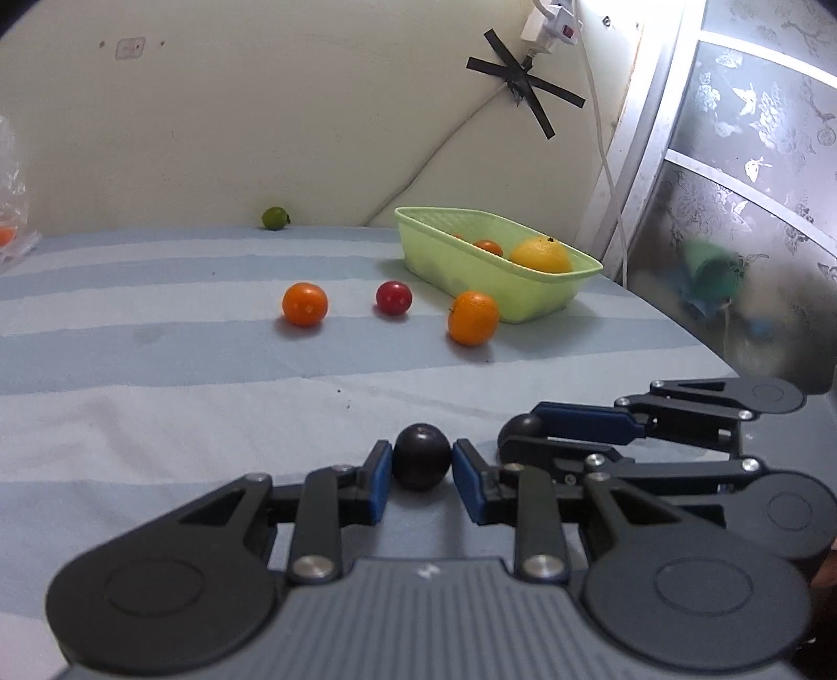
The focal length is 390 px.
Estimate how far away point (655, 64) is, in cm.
45.3
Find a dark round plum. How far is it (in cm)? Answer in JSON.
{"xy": [422, 463], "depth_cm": 14.5}
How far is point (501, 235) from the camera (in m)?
0.441
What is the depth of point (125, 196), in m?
0.312
